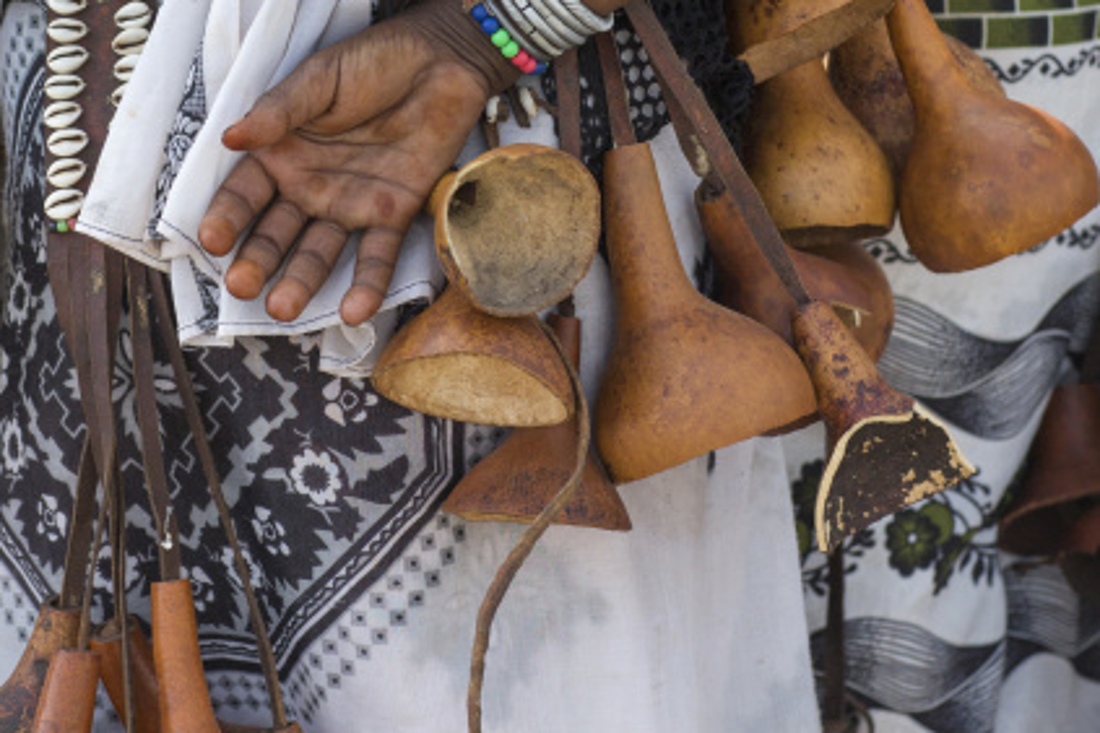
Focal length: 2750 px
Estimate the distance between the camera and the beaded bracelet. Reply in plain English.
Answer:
Along the camera's viewing axis, the beaded bracelet is 1.30 meters out.
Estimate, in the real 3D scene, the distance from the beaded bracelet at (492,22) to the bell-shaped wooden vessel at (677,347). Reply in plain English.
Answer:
A string stretched from the beaded bracelet at (492,22) to the bell-shaped wooden vessel at (677,347) would measure 0.18 meters.
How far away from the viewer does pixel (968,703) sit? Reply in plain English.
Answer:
Pixel (968,703) is at a depth of 1.80 meters.
